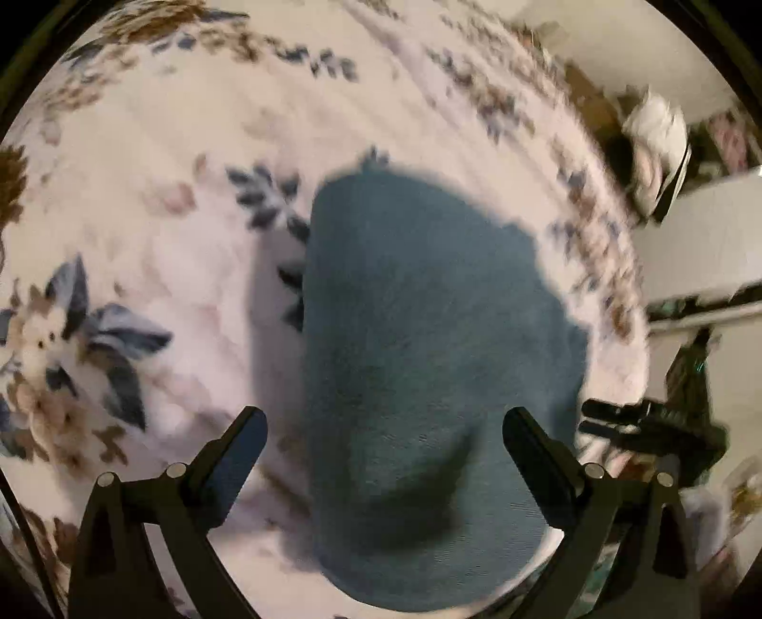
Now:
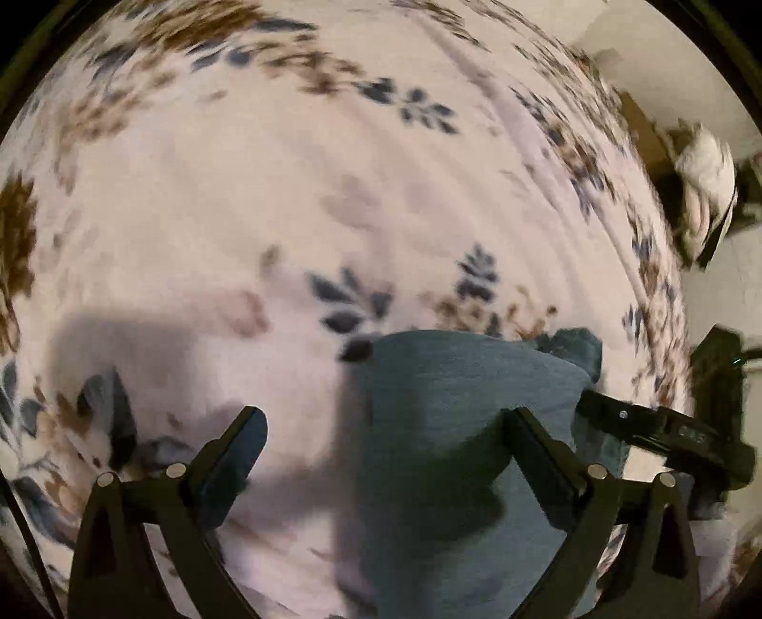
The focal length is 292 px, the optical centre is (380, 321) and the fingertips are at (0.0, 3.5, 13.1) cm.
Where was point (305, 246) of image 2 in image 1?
[227, 153]
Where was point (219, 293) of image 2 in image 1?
[161, 188]
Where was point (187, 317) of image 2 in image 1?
[137, 208]
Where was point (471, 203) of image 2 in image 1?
[367, 121]
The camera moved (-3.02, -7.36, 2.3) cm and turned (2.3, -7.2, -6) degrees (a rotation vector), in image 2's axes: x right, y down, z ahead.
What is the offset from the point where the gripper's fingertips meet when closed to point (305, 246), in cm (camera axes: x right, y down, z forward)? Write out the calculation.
In image 1: (227, 153)
Lens distortion: too large to triangulate
Estimated depth ≈ 13.8 cm
Right of the camera ≈ -3.7 cm
Down from the camera ≈ -3.7 cm
Offset = (right, down, depth) - fingertips = (-3.7, -3.7, 13.8) - (0.0, 3.5, 13.1) = (-3.7, -7.2, 0.7) cm
Would the fingertips close on that exact spot? no
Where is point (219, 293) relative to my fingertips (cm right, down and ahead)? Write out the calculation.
In image 1: (161, 188)
Lens distortion: too large to triangulate
Estimated depth ≈ 12.0 cm
Right of the camera ≈ -7.4 cm
Down from the camera ≈ -1.3 cm
Offset = (right, down, depth) - fingertips = (-7.4, -1.3, 12.0) - (0.0, 3.5, 13.1) = (-7.4, -4.8, -1.1) cm
Would the fingertips close on that exact spot? no
